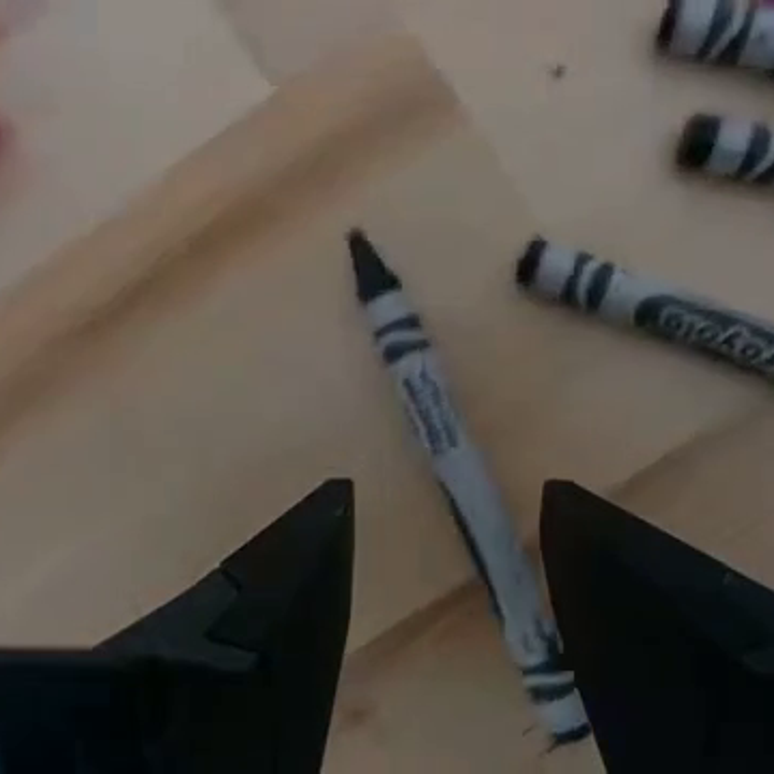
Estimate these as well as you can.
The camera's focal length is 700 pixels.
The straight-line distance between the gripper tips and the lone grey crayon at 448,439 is 1.3 cm.
